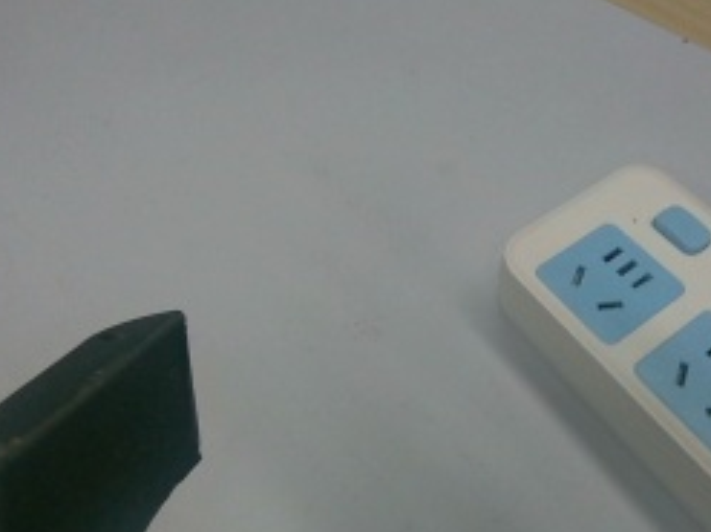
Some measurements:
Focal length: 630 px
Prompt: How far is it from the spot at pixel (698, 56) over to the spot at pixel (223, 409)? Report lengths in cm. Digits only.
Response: 26.1

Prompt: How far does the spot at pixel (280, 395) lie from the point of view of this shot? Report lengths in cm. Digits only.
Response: 20.6

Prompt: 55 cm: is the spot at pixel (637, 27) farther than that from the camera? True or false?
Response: false

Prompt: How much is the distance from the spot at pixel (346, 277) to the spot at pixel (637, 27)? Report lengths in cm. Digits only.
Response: 19.9

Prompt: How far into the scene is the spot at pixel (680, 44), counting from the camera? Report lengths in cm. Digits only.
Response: 28.7

